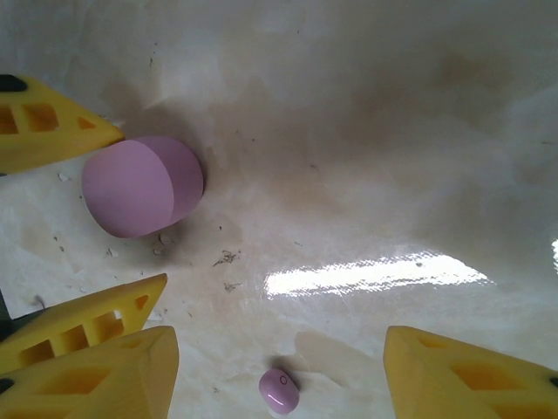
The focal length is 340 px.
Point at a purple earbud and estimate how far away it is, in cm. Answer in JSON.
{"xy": [279, 389], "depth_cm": 16.2}
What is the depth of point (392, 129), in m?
0.11
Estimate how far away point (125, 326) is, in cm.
13.4
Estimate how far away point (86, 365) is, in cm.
7.0
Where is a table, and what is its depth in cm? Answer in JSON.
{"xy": [366, 157], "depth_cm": 12.0}
